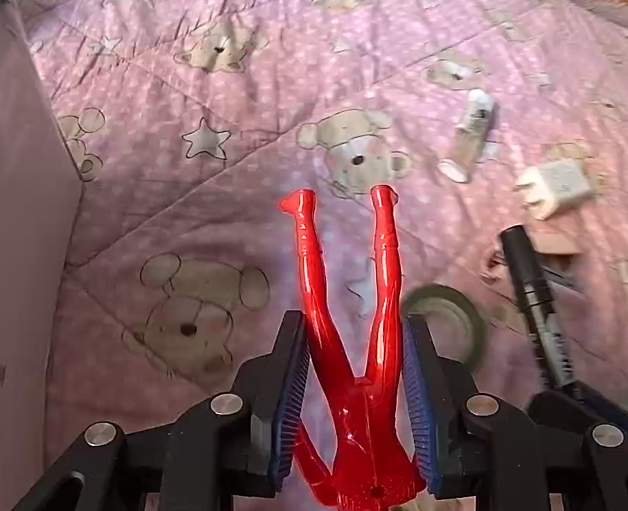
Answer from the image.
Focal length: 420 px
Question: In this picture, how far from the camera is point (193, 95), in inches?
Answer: 9.3 inches, roughly.

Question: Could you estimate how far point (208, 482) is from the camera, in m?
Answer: It's about 0.063 meters away.

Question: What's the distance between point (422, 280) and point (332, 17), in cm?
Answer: It comes to 22.0 centimeters.

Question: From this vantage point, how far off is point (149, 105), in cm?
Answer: 22.8 centimeters, roughly.

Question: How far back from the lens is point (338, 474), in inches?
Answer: It's about 4.2 inches away.

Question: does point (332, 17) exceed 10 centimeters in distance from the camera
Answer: Yes.

